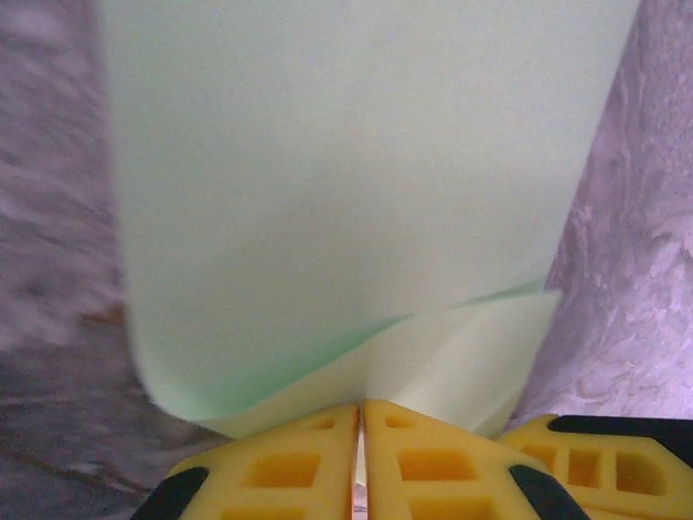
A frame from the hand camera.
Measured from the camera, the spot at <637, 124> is 5 in away.
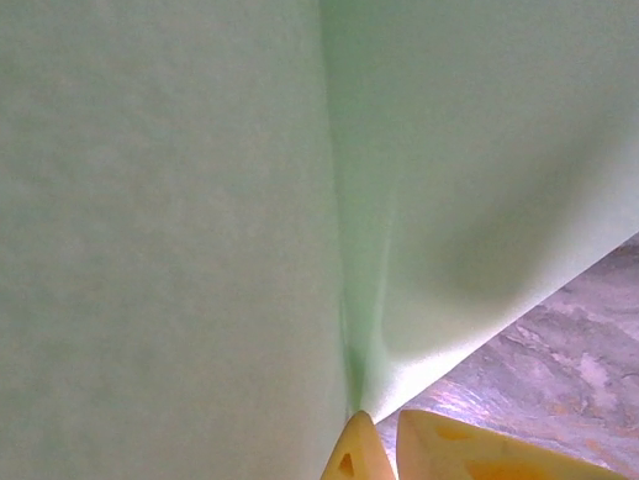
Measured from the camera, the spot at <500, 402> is 5 in away.
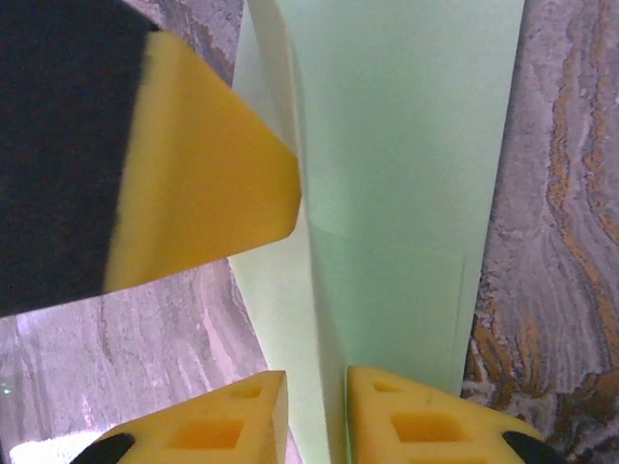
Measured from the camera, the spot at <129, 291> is 8 in away.
